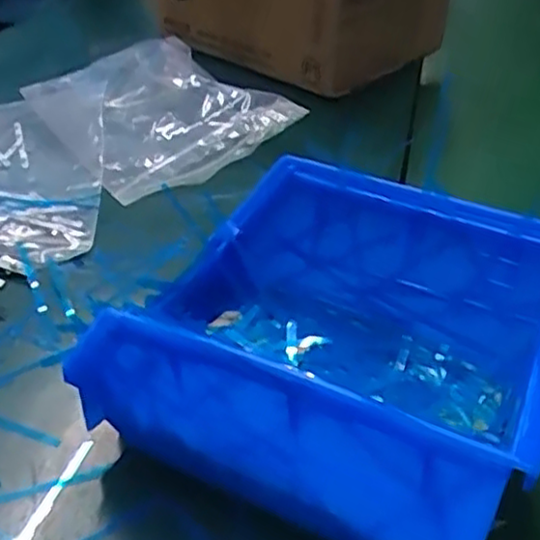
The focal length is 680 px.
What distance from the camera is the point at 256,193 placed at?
10.93 inches

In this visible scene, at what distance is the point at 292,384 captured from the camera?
0.174 m

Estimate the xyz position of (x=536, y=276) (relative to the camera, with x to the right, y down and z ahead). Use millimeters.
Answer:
(91, 2, 230)

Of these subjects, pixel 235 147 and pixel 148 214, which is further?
pixel 235 147

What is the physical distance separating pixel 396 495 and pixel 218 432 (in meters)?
0.056

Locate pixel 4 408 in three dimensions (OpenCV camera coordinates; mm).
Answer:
(-96, 50, 255)

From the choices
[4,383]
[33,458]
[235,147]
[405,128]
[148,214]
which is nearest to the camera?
[33,458]

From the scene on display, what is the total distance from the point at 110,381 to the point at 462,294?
0.127 meters

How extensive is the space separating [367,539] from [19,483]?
4.55 inches

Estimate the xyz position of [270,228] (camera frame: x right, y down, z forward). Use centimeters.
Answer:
(0.0, -1.7, 27.6)

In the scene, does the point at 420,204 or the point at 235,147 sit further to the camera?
the point at 235,147

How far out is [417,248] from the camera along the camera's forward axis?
0.816 ft

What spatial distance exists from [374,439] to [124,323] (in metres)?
0.074

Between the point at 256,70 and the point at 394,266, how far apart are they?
0.327 m

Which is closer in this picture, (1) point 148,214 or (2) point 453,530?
(2) point 453,530

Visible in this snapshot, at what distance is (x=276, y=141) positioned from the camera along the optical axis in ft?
1.389

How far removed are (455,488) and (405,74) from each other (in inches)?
16.91

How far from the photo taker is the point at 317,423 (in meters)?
0.182

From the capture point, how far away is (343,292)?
0.271m

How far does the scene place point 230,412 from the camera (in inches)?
7.85

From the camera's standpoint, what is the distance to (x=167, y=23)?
574mm

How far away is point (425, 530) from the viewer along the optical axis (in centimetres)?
18.3

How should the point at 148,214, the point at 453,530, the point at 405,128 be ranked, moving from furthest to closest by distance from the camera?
the point at 405,128 → the point at 148,214 → the point at 453,530
